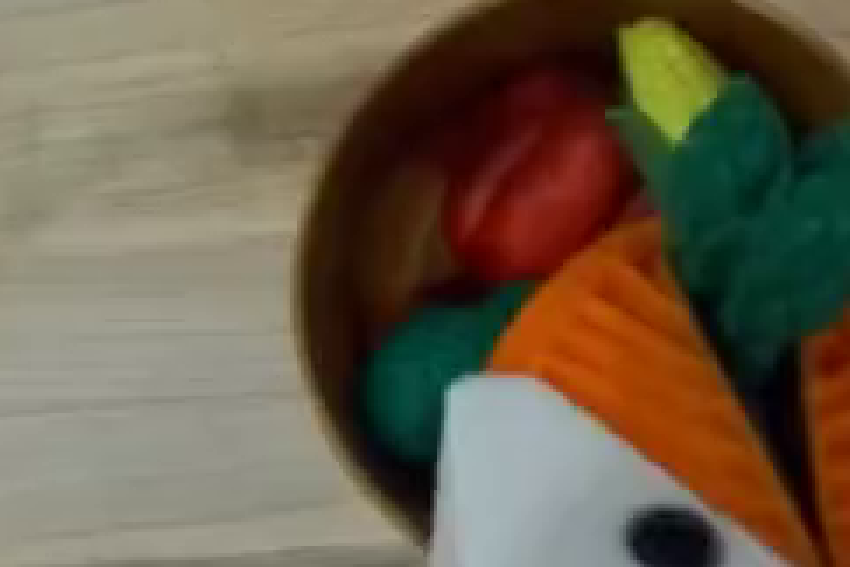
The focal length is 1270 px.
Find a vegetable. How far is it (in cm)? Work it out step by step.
Position in the image: (543, 176)
Edge pixels: (458, 253), (604, 107)
Span in the image = √((604 − 458)² + (253 − 107)²) = 206 px
Real span ≈ 5.1 cm
Depth = focal length × real span / span in the image = 1270 × 5.1 / 206 = 31.4 cm
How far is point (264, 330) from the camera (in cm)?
38.0
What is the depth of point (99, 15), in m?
0.392
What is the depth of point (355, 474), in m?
0.276
